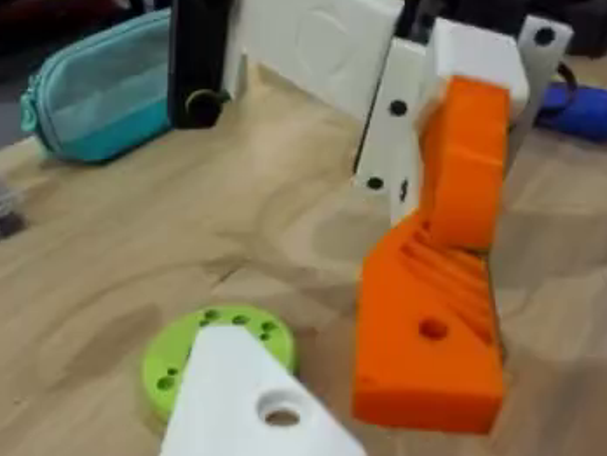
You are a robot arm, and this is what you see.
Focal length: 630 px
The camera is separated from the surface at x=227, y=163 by 23.8 in.
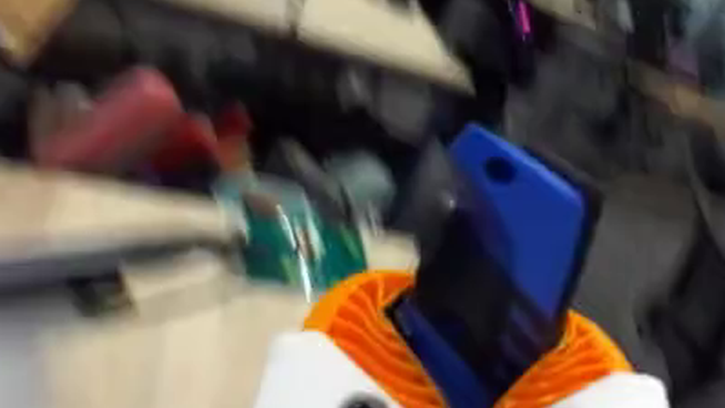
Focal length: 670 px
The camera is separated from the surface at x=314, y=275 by 35.1 in.
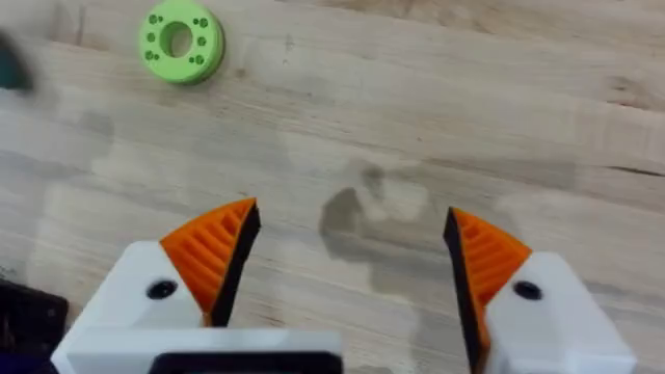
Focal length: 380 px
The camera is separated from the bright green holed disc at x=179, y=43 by 16.4 in.
